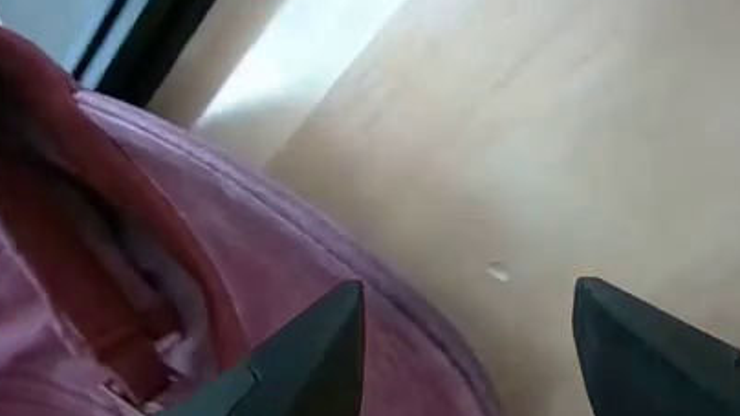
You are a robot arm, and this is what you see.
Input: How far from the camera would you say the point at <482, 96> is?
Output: The camera is 5.3 in from the point at <482, 96>.
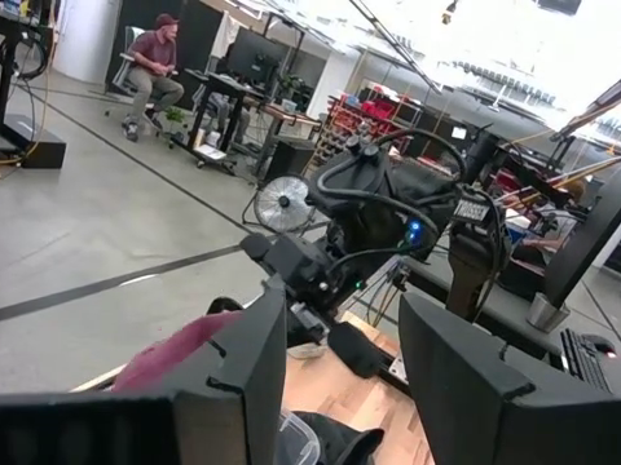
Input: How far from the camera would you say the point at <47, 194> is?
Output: The camera is 115.7 in from the point at <47, 194>.
